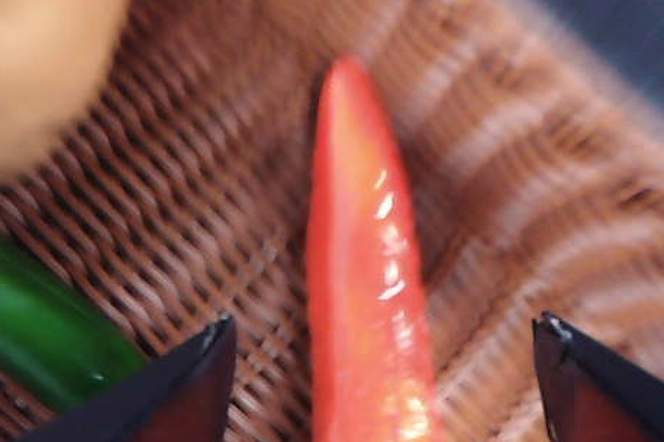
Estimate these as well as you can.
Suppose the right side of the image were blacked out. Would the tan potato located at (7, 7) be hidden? no
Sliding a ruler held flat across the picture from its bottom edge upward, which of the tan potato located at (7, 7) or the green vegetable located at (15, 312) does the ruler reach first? the green vegetable
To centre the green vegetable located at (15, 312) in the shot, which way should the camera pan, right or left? left
